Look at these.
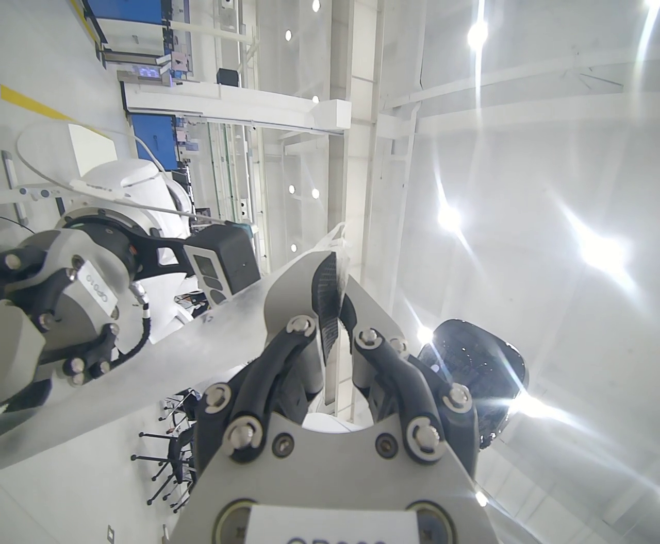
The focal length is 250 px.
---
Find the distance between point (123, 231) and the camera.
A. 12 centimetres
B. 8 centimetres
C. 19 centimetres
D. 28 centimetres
C. 19 centimetres
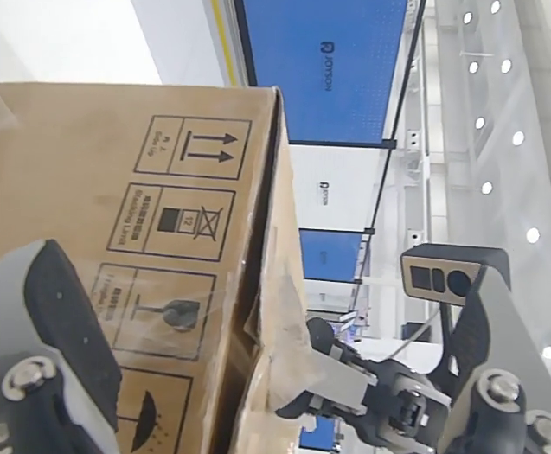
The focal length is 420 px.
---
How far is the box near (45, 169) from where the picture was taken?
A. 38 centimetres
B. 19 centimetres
B. 19 centimetres
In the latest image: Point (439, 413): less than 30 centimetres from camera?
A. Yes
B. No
A. Yes
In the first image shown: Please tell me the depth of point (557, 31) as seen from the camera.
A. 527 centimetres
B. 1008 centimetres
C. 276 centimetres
C. 276 centimetres
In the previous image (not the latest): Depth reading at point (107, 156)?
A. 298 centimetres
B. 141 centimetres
B. 141 centimetres
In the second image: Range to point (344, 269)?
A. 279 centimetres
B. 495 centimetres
B. 495 centimetres
